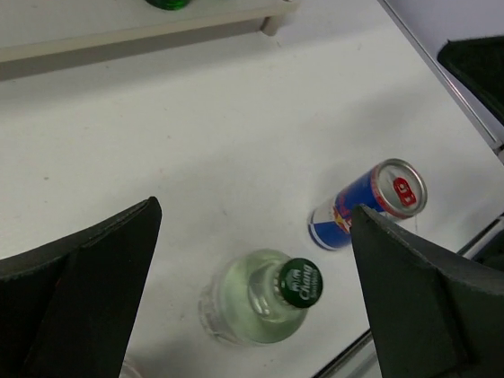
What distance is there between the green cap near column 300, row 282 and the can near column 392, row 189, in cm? around 14.0 cm
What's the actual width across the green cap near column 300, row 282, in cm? around 2.5 cm
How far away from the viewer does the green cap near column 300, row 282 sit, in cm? around 18.9 cm
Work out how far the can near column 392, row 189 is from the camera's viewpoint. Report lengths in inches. around 11.4 in
